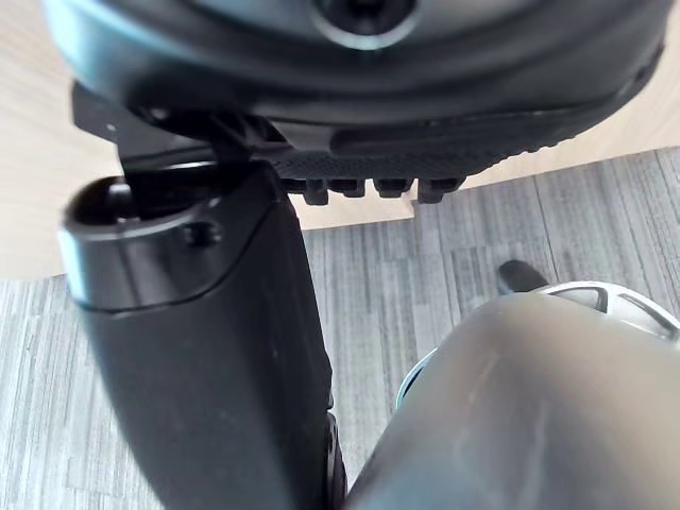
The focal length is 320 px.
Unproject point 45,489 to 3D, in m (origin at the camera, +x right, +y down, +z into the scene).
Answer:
(-0.772, 0.586, 0.804)

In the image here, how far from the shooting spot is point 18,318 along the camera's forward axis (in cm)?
93.6

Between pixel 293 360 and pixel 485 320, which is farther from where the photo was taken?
pixel 485 320

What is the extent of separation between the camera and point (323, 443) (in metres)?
0.070

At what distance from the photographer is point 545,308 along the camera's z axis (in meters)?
0.141

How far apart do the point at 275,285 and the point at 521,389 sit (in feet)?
0.277

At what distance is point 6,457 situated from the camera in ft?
2.941

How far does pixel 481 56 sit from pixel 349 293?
2.160 feet

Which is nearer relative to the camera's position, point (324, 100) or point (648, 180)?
point (324, 100)

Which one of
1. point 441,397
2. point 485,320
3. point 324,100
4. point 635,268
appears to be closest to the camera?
point 324,100

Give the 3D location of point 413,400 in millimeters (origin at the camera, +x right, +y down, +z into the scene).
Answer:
(21, 44, 103)

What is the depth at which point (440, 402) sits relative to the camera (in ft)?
0.323

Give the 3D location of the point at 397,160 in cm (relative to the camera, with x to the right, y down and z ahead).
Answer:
(1.2, -2.2, 7.3)

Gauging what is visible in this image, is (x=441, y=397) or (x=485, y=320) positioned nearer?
(x=441, y=397)

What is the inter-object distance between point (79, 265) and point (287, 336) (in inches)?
1.32

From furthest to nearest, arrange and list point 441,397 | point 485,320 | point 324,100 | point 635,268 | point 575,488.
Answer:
1. point 635,268
2. point 485,320
3. point 441,397
4. point 575,488
5. point 324,100

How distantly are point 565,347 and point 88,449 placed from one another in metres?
1.037

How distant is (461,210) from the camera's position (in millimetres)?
632

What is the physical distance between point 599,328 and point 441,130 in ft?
0.361

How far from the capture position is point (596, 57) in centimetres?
4.5

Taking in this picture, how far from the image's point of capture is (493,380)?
10.3 cm

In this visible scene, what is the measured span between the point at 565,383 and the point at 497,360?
0.020 meters

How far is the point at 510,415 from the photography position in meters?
0.091
